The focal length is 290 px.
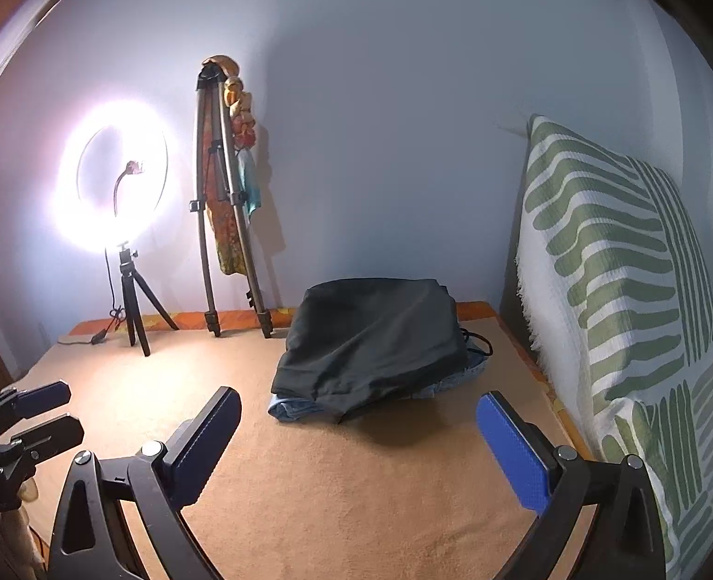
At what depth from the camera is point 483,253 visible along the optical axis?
0.539m

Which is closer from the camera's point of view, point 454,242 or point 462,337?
point 462,337

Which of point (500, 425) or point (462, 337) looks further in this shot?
point (462, 337)

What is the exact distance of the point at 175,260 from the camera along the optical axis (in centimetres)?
49.3

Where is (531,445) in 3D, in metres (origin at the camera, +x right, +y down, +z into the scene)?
(0.053, 0.046, 0.065)

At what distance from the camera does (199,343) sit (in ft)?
1.524

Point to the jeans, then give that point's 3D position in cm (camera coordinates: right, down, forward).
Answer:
(288, 409), at (-8.2, 14.3, 31.6)

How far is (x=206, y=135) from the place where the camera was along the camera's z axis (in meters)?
0.348

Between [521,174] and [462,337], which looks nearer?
[462,337]

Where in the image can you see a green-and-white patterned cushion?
(622,308)

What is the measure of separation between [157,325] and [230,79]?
0.504m

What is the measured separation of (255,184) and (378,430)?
388 mm

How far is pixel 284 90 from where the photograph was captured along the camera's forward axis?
387 millimetres

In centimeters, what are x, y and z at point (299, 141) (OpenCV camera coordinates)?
(-9.6, -25.4, 43.4)

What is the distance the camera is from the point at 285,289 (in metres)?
0.541

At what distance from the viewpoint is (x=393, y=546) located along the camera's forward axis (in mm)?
181

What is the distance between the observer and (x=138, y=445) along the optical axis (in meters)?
0.253

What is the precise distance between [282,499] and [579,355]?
43.5 cm

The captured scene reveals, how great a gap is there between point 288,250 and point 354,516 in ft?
1.436
